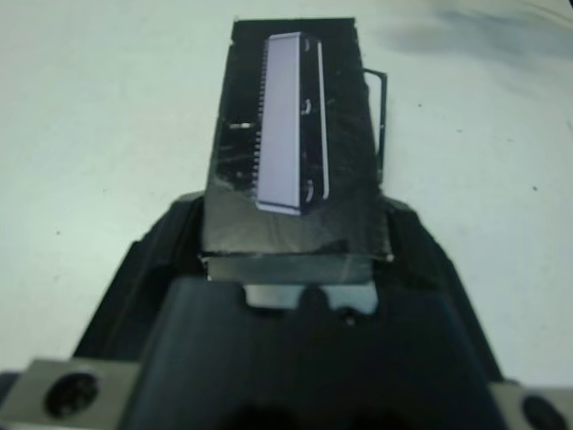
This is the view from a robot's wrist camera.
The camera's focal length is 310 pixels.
Input: Quick one: depth of pixel (543, 175)?
Output: 21.1 centimeters
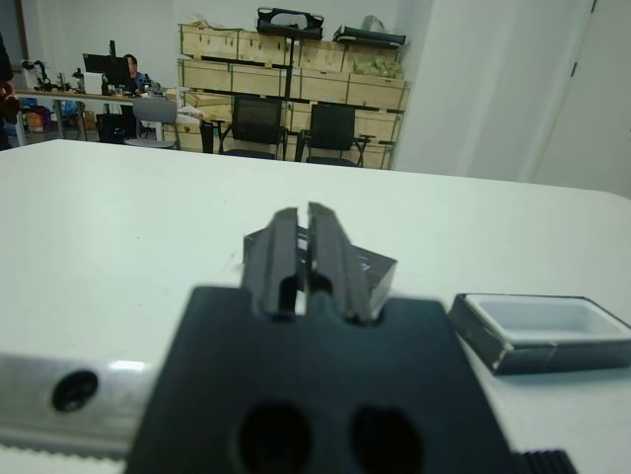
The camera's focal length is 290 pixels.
Input: Quick one: depth of pixel (522, 116)?
Output: 232.6 centimeters
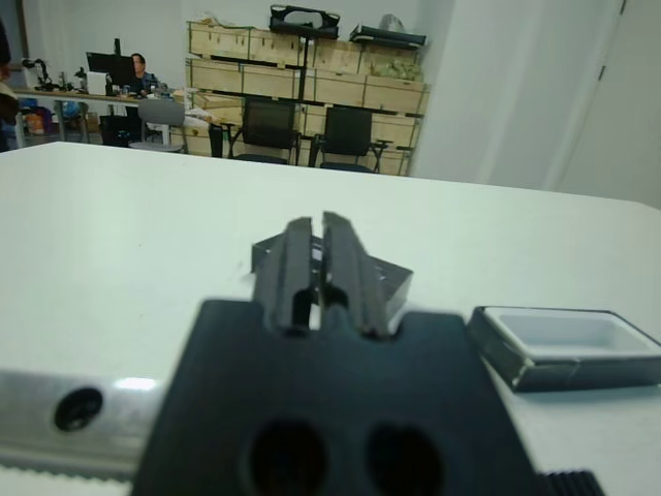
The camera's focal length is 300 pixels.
Input: Quick one: depth of pixel (96, 68)?
Output: 266.9 centimeters
